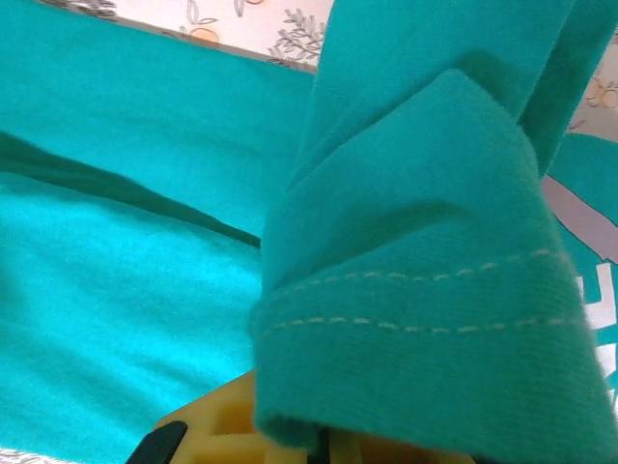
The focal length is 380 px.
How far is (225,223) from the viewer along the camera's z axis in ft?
0.555

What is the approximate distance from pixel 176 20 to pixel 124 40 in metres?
0.024

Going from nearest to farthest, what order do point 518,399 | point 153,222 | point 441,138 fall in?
1. point 518,399
2. point 441,138
3. point 153,222

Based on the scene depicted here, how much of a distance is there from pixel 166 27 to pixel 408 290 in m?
0.161

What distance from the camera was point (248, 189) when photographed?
0.167m

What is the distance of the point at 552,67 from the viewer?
14.5 cm

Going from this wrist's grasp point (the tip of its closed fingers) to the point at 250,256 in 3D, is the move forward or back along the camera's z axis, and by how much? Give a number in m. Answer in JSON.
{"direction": "forward", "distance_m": 0.075}

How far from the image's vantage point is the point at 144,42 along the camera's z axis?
0.161 m

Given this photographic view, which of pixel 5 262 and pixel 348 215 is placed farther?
pixel 5 262

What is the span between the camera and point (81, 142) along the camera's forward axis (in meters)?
0.165

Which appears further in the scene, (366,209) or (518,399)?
(366,209)

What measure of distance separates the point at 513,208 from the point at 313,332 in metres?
0.041

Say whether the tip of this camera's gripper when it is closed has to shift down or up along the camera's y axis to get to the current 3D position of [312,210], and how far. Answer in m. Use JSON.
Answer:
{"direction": "up", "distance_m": 0.041}

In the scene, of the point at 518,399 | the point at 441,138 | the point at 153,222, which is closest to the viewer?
the point at 518,399

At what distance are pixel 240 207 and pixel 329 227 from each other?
0.090 m

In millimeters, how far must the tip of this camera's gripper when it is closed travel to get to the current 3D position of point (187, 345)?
98

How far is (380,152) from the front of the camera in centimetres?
8.8

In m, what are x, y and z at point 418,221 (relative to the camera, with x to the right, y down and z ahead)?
(0.021, -0.002, 0.074)

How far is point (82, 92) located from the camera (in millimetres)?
163

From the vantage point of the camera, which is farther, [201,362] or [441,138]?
[201,362]

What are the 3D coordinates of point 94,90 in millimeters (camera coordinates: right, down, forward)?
(-95, -62, 163)

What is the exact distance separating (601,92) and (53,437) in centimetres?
29.5

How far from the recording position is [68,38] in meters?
0.161

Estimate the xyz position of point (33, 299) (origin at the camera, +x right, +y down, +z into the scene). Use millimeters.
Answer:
(-128, 31, 172)

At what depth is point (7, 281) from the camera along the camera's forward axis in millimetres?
171

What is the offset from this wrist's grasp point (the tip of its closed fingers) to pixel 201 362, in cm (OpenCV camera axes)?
(-5.2, 2.4, 7.8)

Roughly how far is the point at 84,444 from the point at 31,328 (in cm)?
6.0
